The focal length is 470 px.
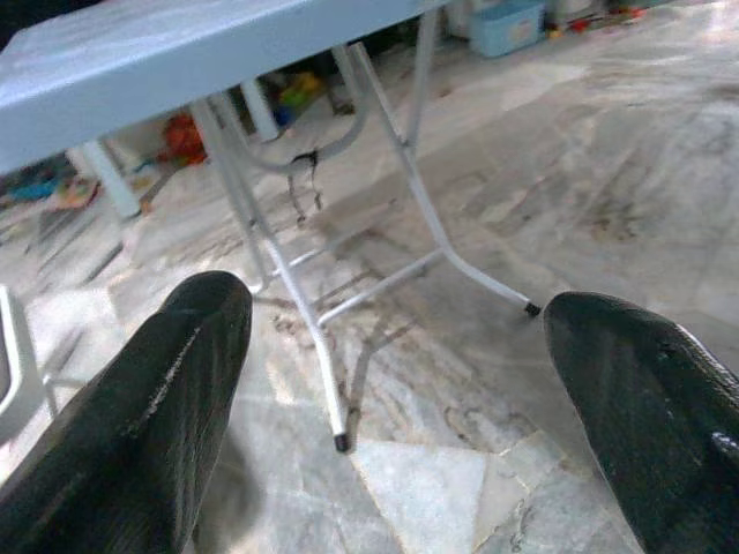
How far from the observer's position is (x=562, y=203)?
4.066 ft

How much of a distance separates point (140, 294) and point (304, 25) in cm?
117.8

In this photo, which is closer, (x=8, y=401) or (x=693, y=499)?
(x=693, y=499)

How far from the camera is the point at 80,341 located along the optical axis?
1.27m

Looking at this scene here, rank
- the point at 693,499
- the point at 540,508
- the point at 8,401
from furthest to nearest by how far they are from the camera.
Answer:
the point at 540,508 > the point at 8,401 > the point at 693,499

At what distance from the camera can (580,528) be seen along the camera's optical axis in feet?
2.31

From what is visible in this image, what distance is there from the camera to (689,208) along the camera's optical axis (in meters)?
1.13

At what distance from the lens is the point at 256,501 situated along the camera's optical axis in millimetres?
841

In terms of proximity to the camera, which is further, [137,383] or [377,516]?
[377,516]

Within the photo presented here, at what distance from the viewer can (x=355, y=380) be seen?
0.98 metres

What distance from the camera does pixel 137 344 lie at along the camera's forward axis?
6.9cm

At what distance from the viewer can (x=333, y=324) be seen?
1112 mm

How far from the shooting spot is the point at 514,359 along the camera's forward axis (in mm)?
934

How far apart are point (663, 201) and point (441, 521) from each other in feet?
3.08

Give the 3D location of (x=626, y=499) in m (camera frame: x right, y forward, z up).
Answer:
(0.040, 0.074, -0.035)

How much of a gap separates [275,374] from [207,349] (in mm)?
1006

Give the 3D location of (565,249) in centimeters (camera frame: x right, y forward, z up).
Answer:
(45.4, 111.5, 6.5)

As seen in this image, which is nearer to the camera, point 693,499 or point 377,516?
point 693,499

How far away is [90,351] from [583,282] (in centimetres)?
123.5

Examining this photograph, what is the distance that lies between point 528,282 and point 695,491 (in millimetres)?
1052

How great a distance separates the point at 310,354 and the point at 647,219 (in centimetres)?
86.7

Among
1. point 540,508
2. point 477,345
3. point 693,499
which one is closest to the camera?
point 693,499

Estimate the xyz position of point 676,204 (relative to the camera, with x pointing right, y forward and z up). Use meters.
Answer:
(0.741, 1.148, 0.178)
